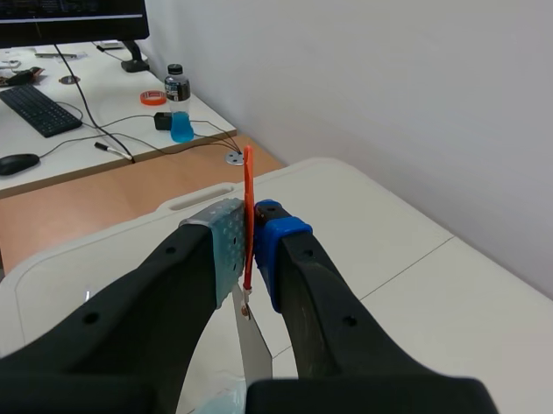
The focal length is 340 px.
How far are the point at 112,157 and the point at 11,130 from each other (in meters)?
0.348

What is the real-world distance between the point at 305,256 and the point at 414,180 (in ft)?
2.111

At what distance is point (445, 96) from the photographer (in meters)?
0.567

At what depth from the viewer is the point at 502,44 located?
47.7cm

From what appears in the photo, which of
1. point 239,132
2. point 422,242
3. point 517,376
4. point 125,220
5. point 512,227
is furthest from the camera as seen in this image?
point 239,132

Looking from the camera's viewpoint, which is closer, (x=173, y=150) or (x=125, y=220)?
(x=125, y=220)

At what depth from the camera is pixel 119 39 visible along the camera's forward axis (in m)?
1.207

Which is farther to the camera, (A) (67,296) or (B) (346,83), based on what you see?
(B) (346,83)

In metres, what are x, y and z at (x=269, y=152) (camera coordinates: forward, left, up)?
(1.045, 0.021, 0.165)

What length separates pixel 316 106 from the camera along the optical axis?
81.6cm

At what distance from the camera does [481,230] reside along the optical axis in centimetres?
59.4

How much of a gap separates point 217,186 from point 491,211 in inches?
18.15

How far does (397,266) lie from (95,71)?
1447 mm

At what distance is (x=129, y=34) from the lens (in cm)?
121.1

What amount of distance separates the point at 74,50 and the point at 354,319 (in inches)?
75.34

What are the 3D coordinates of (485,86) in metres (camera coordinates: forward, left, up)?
(0.513, -0.322, 0.186)

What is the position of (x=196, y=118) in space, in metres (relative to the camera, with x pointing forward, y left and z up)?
(1.143, 0.265, 0.295)

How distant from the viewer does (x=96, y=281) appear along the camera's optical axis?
1.313 ft

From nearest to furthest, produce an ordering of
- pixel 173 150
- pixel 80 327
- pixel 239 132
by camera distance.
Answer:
pixel 80 327, pixel 173 150, pixel 239 132

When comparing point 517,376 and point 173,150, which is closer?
point 517,376

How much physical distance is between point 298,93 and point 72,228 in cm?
60.7

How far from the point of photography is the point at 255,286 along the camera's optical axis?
0.415 metres

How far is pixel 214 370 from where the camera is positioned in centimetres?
33.4
